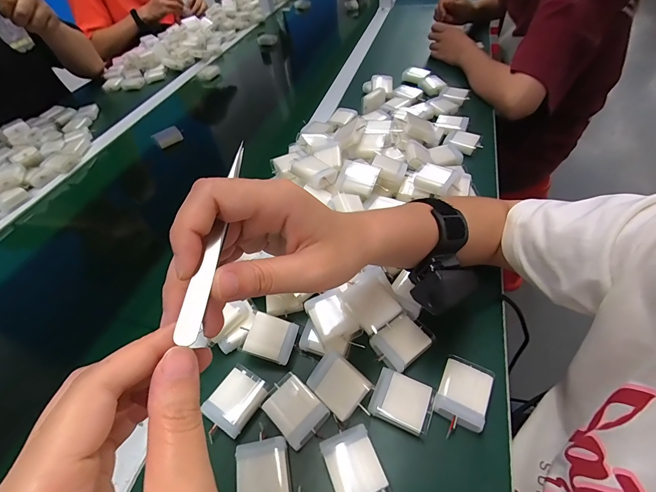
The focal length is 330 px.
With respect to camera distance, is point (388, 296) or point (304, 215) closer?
point (304, 215)

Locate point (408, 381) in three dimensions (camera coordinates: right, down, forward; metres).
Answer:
(0.073, 0.123, 0.297)

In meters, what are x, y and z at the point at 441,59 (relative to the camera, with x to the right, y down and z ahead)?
(0.258, -0.424, 0.744)

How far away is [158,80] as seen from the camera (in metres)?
0.888

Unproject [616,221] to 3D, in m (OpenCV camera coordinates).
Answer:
(0.210, -0.018, 0.239)

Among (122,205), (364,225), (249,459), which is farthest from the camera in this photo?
(122,205)

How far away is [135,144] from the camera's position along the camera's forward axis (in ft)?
3.194

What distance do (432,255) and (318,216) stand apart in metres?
0.141

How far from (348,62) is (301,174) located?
1046mm

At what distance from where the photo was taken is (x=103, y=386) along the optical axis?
11.4 centimetres

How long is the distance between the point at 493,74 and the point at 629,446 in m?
0.600

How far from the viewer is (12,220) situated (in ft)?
1.857

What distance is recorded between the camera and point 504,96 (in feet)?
1.949

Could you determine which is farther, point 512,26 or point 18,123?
point 512,26

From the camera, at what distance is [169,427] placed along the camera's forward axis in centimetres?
11.7

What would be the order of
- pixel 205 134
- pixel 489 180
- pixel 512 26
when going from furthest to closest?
pixel 205 134 > pixel 512 26 > pixel 489 180

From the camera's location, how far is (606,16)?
0.569 meters

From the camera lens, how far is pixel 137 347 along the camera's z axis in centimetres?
12.8

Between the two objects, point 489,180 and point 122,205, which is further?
point 122,205

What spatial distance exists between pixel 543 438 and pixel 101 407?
1.342 feet

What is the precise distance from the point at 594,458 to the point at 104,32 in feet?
5.334

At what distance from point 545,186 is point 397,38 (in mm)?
705

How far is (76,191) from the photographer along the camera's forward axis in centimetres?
92.7
